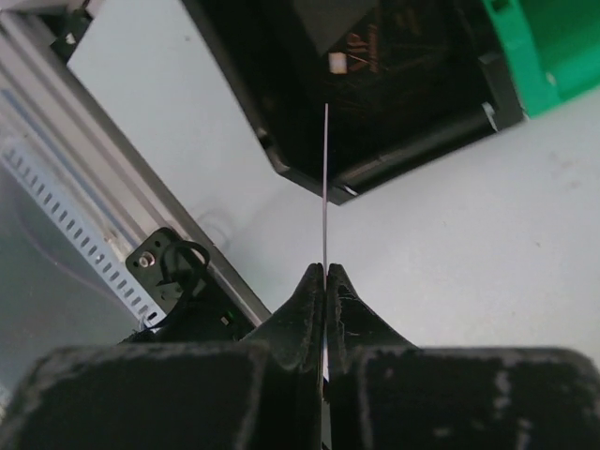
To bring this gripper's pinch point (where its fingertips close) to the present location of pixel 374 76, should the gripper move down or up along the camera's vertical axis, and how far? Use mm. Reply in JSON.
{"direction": "up", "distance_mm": 107}

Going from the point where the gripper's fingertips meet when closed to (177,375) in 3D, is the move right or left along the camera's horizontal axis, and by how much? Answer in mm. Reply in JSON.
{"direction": "left", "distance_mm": 20}

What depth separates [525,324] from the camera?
276mm

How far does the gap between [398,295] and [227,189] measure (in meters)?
0.16

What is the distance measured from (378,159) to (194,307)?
226mm

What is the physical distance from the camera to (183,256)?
1.202 ft

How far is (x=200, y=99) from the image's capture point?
1.020 feet

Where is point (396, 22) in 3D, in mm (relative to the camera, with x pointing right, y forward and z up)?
(54, 222, 114)

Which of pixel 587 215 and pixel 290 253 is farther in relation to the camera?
pixel 290 253

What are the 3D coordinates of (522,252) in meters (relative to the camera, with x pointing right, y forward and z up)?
(0.149, 0.259, -0.019)

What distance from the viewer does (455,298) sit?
29.0 centimetres

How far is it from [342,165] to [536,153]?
0.12 m

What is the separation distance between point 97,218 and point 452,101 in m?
0.33

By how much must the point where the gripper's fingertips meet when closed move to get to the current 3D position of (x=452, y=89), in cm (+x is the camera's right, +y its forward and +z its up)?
(7.7, 7.3, 9.5)

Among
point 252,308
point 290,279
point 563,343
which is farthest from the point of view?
point 252,308

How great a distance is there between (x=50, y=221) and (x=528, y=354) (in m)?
0.48

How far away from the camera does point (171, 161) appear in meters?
0.34

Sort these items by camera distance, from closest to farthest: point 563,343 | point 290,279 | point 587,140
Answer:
point 587,140 → point 563,343 → point 290,279

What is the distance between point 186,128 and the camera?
1.068 ft

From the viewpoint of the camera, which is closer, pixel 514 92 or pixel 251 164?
pixel 514 92

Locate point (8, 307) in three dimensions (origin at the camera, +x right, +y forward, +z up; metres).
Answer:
(-0.354, 0.514, -0.101)

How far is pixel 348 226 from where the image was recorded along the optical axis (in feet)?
0.99

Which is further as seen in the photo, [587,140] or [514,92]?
[587,140]

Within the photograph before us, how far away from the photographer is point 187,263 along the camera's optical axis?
368mm

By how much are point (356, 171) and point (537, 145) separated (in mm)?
111

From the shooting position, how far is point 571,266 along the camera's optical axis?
24.9cm

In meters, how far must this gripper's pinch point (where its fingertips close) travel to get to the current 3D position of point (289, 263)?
0.19
